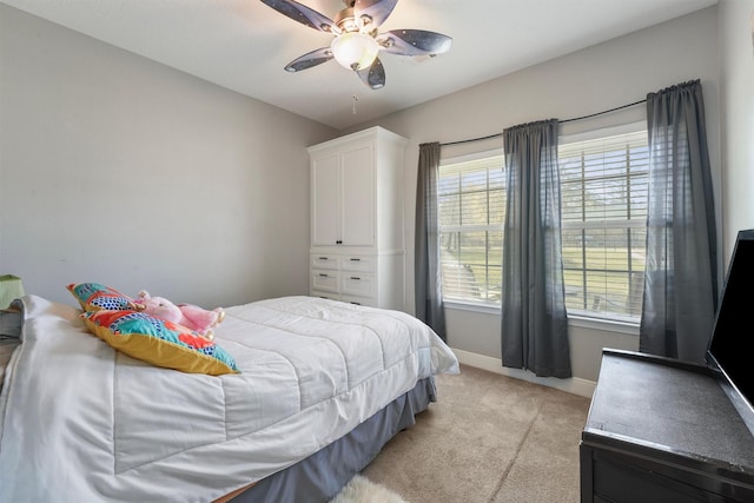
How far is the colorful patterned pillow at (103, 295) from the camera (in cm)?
142.6
